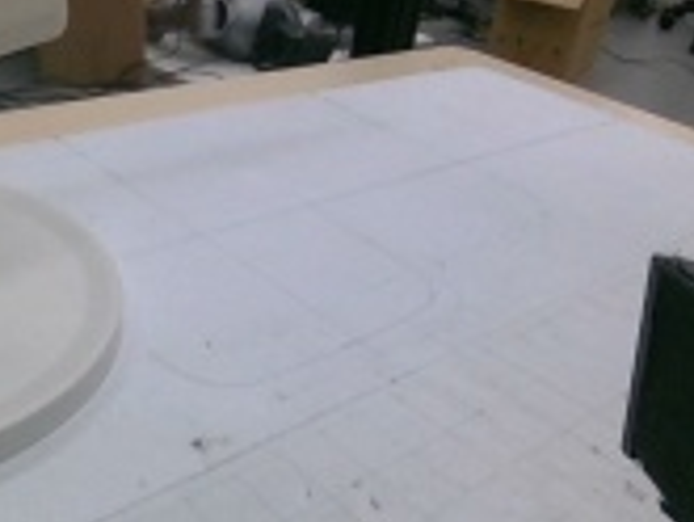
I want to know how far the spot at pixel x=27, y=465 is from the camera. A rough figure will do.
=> Looks like 27 centimetres.
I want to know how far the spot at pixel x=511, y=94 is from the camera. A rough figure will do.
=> Maybe 71 centimetres.
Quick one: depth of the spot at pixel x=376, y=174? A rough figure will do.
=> 53 centimetres from the camera.
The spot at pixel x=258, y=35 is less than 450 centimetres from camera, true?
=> yes
